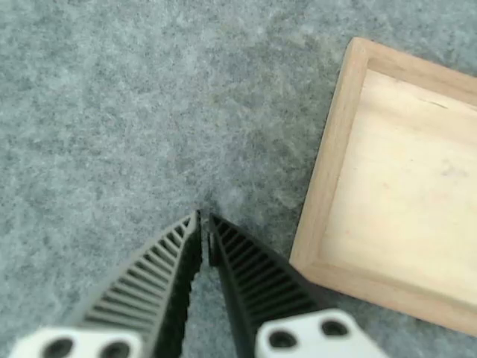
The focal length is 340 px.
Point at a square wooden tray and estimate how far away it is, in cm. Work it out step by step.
Pixel: (326, 168)
Edge pixels: (380, 305), (445, 67)
Size in pixels = sqrt((445 - 380)^2 + (305 - 67)^2) = 247 px
Actual size ≈ 12.3 cm
Distance = focal length * actual size / size in pixels = 340 * 12.3 / 247 = 16.9 cm
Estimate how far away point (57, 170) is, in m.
0.16
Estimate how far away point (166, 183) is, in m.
0.16
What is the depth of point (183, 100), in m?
0.17
